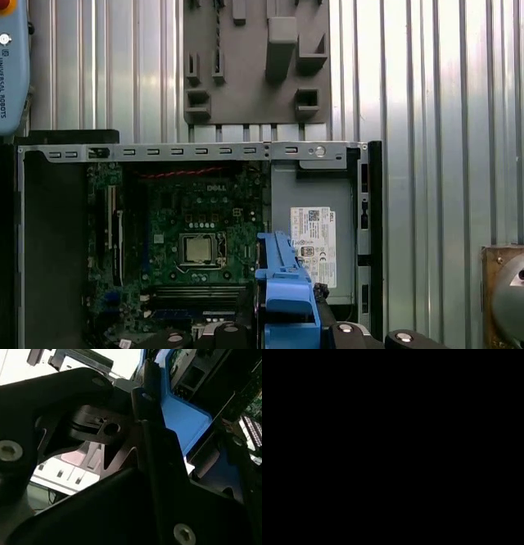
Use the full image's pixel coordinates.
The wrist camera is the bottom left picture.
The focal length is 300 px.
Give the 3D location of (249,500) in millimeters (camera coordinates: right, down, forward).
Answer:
(36, 16, 88)

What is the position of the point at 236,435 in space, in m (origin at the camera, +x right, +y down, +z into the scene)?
(0.047, -0.005, 0.130)

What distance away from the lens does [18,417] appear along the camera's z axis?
3.14 inches

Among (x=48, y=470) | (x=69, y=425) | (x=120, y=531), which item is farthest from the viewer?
(x=48, y=470)

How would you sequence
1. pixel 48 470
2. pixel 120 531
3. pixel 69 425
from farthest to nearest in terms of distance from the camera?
pixel 48 470 > pixel 69 425 > pixel 120 531

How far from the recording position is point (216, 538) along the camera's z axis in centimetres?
7.6

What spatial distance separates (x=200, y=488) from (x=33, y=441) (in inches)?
1.91

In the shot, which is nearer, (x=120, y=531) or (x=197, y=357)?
(x=120, y=531)

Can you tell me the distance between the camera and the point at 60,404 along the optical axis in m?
0.09

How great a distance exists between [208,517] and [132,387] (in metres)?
0.07

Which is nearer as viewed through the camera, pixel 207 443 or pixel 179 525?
pixel 179 525

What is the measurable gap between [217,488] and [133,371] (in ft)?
0.71

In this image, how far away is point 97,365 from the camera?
0.29 metres

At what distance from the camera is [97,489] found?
76mm

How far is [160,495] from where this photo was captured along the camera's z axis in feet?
0.24

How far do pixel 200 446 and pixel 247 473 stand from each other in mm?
34

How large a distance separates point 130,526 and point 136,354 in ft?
0.81

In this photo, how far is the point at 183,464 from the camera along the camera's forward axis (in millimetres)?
89

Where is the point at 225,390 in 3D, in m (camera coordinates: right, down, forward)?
(0.042, -0.025, 0.126)

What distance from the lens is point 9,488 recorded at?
0.07 meters

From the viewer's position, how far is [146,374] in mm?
141

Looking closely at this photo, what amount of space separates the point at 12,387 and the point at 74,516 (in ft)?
0.14

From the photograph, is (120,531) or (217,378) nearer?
(120,531)
